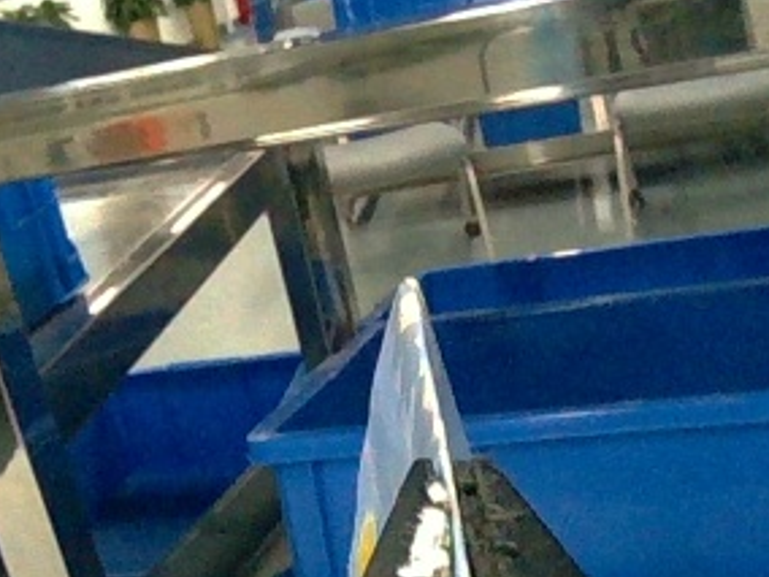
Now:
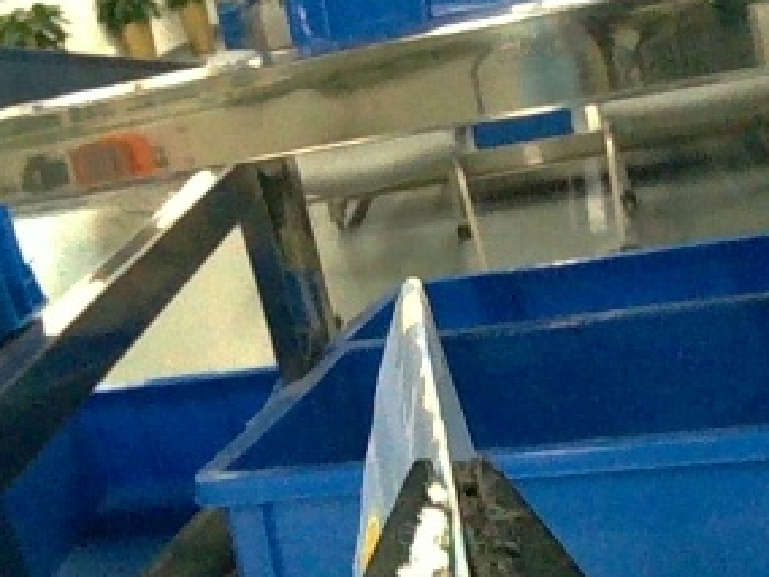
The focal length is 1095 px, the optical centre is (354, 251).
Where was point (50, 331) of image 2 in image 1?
[93, 307]
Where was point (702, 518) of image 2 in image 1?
[733, 474]
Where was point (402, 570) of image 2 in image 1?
on the gripper
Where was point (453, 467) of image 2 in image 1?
on the gripper
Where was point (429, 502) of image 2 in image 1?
on the gripper
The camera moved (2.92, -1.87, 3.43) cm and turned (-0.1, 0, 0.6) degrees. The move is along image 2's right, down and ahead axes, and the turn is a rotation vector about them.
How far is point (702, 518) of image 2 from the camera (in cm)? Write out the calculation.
Match in image 1: (733, 474)
Lens distortion: small
Without the rotation = (733, 474) rotated by (0.1, 0, -0.6) degrees = (735, 468)
Disparity in y = 468 - 518 = -50 px
Pixels from centre = 468 - 251 = 217 px
Depth = (focal length × move down - pixels from centre × move ahead) / disparity = (1095 × (-1.87) - 217 × 3.43) / (-50) = (-2047.65 - 744.31) / (-50) = -2791.96 / (-50) = 55.8 cm
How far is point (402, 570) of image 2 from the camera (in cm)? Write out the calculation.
Match in image 1: it moves with the camera, so can't triangulate
Estimated depth ≈ 8.0 cm
